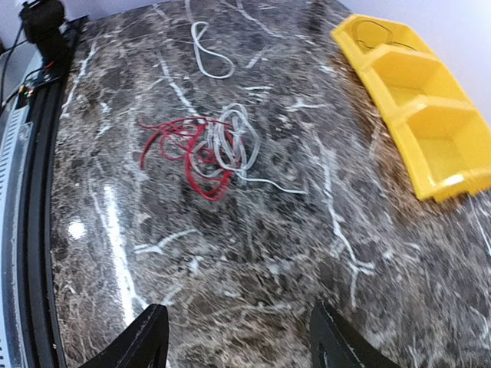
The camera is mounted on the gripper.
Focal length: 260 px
Tell me the sideways offset of the yellow bin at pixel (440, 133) relative to the end effector. Report lengths in centimetres. Round it.
right 33 cm
please estimate depth for the yellow bin
Report lengths in centimetres. Round it.
about 33 cm
From the end effector's own viewpoint, up or down to point at the yellow bin?
up
